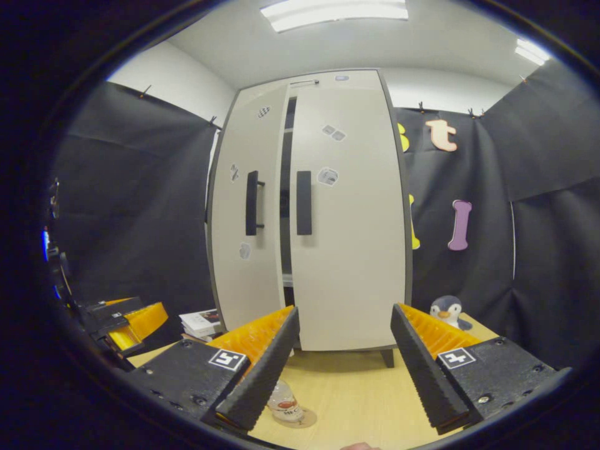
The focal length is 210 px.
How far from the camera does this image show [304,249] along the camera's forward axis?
435mm

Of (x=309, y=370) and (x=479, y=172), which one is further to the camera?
(x=479, y=172)

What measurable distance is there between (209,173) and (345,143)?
3.094 ft

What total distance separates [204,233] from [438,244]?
4.128 ft

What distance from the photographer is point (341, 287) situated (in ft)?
1.351

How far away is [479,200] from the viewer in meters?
0.707

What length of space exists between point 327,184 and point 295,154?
0.398 ft

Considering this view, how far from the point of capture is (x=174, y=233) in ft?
2.950

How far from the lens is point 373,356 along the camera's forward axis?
0.524 metres

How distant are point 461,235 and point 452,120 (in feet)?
2.522

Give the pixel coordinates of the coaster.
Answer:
(305, 417)

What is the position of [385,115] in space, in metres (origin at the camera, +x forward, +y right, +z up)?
(0.416, 0.205, 0.328)

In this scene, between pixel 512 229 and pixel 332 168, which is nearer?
pixel 332 168

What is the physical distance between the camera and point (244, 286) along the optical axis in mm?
457

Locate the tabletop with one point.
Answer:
(352, 387)

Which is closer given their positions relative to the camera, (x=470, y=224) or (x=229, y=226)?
(x=229, y=226)

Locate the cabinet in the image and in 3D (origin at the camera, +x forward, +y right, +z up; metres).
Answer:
(314, 206), at (0.443, 0.032, 0.046)

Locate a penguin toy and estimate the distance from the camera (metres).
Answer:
(449, 310), 0.475 metres

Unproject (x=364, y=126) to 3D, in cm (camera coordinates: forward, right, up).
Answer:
(43.0, 14.8, 28.4)

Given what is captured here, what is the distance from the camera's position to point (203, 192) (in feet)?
3.497

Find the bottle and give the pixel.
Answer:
(284, 403)

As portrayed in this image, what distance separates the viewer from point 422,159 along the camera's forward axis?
2.738ft
